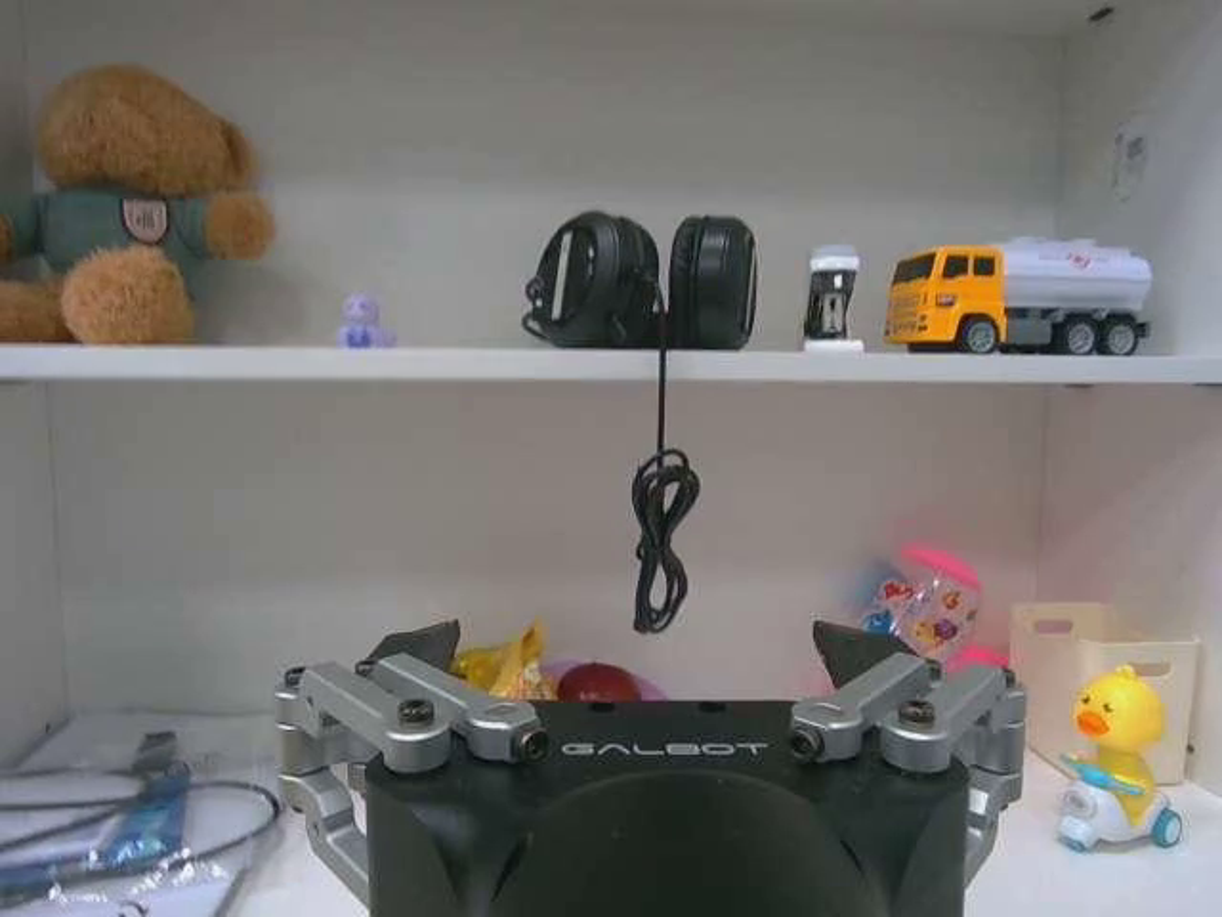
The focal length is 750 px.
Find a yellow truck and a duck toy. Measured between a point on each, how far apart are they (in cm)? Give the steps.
Yellow truck: at (1032, 295), depth: about 57.8 cm
Duck toy: at (1108, 755), depth: about 52.3 cm
Offset across the image: about 33.8 cm
Depth offset = 57.8 - 52.3 = 5.5 cm
Total distance = sqrt(offset across the image^2 + depth offset^2) = sqrt(33.8^2 + 5.5^2) = 34.2 cm
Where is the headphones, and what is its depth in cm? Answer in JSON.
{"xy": [640, 281], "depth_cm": 48.2}
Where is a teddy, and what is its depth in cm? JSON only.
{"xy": [125, 201], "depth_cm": 56.2}
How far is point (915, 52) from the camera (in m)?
0.714
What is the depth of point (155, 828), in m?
0.498
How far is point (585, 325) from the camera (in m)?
0.495
